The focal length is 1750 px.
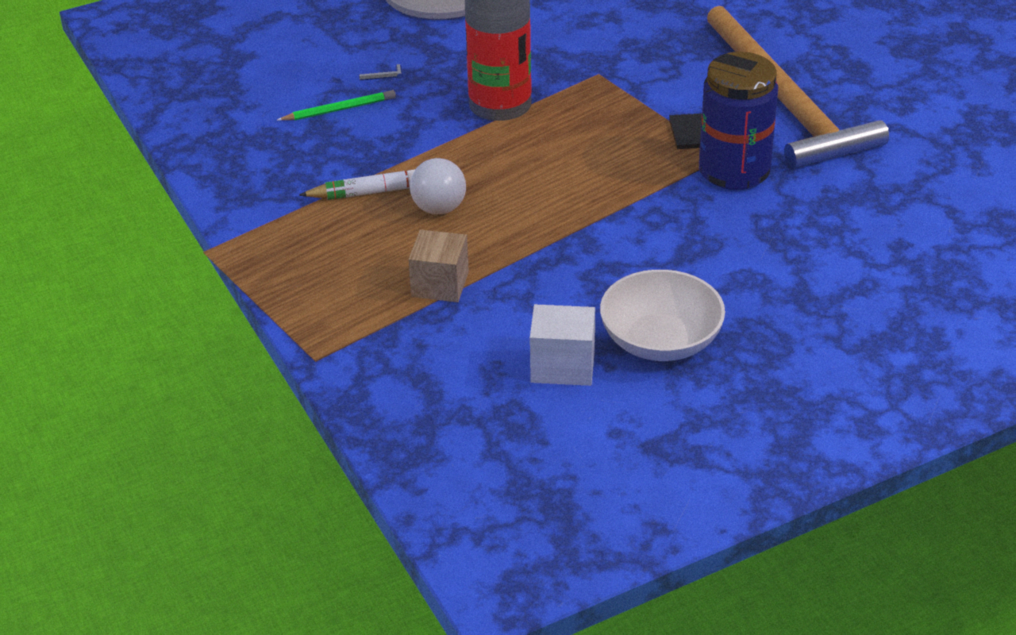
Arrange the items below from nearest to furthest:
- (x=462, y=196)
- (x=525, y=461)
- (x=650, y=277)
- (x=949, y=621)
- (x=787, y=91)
1. (x=525, y=461)
2. (x=650, y=277)
3. (x=462, y=196)
4. (x=787, y=91)
5. (x=949, y=621)

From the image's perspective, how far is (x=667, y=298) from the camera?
1.66 metres

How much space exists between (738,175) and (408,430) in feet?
1.54

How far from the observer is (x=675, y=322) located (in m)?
1.65

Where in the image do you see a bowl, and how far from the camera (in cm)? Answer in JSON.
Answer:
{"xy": [662, 314], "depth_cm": 165.5}

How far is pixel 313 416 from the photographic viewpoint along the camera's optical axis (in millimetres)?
1584

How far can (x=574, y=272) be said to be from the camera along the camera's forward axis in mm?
1711

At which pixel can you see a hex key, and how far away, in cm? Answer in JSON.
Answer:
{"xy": [382, 75], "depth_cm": 197.6}

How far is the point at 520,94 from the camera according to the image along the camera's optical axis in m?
1.90

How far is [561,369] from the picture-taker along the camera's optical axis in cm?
157.9

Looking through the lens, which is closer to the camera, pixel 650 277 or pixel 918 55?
pixel 650 277

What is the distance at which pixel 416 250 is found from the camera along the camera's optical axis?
166.6cm

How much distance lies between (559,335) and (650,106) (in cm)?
45.6

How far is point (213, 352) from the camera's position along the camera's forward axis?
2.59 metres

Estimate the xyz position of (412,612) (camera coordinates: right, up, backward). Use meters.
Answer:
(-0.121, -0.372, -2.211)

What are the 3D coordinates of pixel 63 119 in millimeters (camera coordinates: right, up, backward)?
(-777, 346, -3065)

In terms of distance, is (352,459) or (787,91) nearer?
(352,459)

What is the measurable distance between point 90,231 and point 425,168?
122.1 centimetres

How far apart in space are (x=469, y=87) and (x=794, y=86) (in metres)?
0.35
